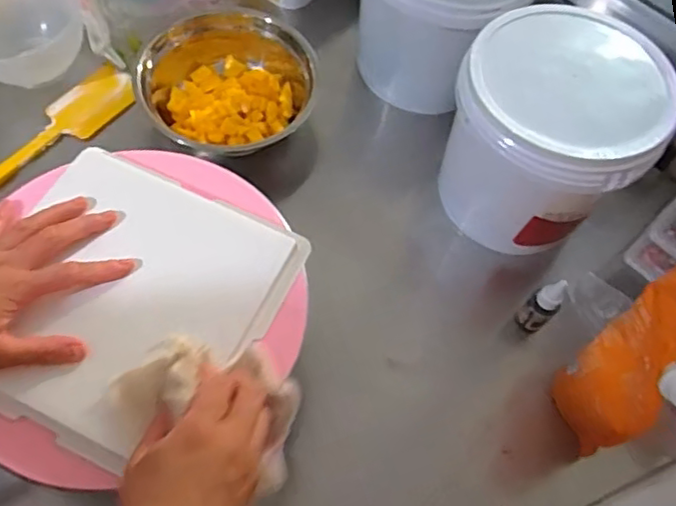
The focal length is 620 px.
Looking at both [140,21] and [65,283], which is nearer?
[65,283]

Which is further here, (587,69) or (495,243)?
(495,243)

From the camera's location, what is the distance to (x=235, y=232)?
0.531 m

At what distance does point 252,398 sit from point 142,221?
18.9cm

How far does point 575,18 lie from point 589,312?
302mm

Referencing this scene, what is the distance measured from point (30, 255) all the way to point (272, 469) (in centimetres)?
25.0

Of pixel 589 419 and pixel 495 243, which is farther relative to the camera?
pixel 495 243

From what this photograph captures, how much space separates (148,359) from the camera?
46.6cm

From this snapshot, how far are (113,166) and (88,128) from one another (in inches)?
7.74

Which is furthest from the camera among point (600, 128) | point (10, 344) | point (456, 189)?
point (456, 189)

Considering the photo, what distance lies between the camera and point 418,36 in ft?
2.267

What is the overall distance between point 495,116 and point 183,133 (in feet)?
1.131

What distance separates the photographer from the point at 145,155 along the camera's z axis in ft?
1.875

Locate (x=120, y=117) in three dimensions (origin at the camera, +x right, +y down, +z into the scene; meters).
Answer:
(-0.256, -0.160, 0.734)

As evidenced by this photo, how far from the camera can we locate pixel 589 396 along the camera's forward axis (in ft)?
1.890

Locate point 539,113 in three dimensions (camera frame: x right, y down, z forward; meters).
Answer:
(0.184, -0.127, 0.564)

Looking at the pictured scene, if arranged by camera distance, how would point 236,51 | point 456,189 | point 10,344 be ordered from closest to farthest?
point 10,344 → point 456,189 → point 236,51

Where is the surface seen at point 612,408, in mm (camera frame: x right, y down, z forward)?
(243, 138, 550)

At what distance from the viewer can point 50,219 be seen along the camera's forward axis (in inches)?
19.83

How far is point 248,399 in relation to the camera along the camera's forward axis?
431 millimetres

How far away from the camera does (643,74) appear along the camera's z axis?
1.912ft

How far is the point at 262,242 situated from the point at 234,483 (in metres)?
0.205

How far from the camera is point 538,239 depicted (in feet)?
2.212
